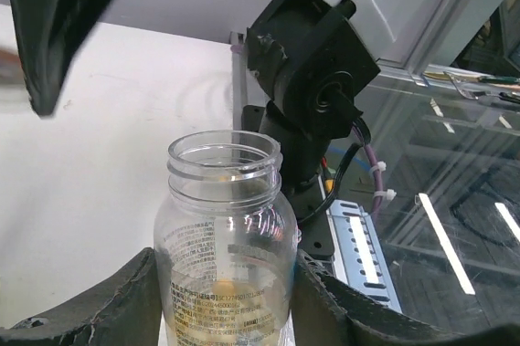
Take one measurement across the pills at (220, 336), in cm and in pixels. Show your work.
True size ≈ 4.4 cm
Opposite edges: (167, 330), (282, 344)
Size in the image = √((282 - 167)² + (344 - 330)²) = 116 px
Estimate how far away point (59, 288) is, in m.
0.23
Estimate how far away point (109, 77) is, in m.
0.40
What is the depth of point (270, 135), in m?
0.29
